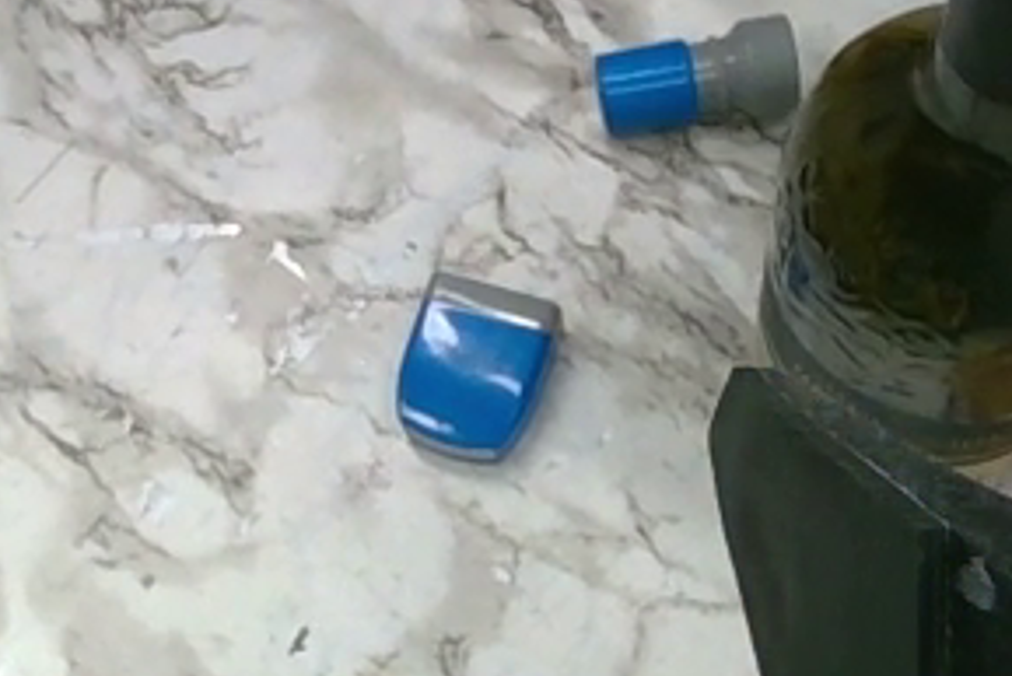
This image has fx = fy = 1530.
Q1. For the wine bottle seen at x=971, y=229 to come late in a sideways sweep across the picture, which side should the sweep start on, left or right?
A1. Left

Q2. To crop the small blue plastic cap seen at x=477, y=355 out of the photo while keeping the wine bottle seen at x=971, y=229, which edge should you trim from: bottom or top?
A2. Bottom

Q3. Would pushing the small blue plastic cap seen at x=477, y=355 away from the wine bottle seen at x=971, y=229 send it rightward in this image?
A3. No

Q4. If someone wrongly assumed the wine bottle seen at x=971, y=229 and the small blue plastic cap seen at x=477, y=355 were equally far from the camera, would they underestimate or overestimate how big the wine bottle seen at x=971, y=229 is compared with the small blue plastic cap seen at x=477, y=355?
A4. Overestimate

